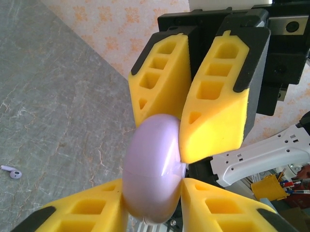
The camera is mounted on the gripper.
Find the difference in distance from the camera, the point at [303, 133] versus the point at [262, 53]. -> Looks like 27.1 cm.
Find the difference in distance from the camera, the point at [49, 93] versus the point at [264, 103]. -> Looks like 30.4 cm.
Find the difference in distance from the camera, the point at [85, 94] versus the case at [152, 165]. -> Looks like 43.8 cm.
